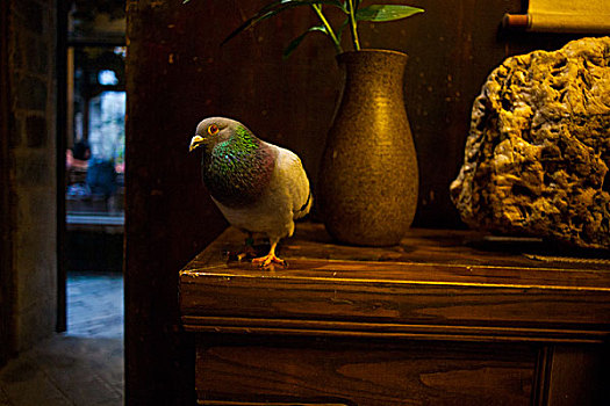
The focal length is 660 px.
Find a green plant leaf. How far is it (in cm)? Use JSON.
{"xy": [386, 13], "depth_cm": 104.4}
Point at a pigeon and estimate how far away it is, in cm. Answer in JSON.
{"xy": [252, 181], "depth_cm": 94.4}
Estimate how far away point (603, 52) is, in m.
0.992
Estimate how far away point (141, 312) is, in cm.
134.0
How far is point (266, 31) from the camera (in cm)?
128.1
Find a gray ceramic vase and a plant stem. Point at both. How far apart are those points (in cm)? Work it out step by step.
Gray ceramic vase: at (368, 154), depth ≈ 102.9 cm
Plant stem: at (328, 27), depth ≈ 107.2 cm
Offset in the image plane ≈ 21.9 cm
Depth offset = 107.2 - 102.9 = 4.3 cm
Total distance = √(offset in the image plane² + depth offset²) = √(21.9² + 4.3²) = 22.3 cm
